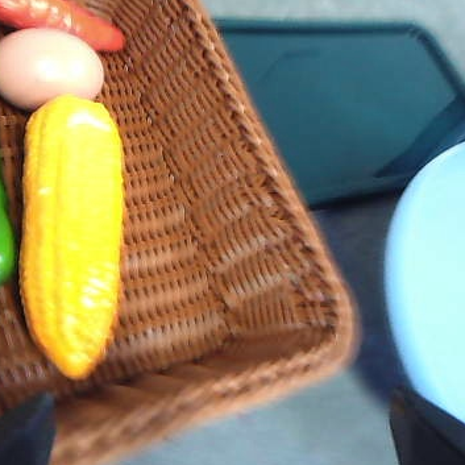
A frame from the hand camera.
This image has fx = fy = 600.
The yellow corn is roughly 4.4 cm across.
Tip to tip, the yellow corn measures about 13.3 cm.
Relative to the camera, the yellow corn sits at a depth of 26.0 cm.
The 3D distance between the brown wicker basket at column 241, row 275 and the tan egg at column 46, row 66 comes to 14.9 cm.
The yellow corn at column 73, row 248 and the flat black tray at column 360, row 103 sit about 30.9 cm from each other.
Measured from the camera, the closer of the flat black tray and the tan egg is the tan egg.
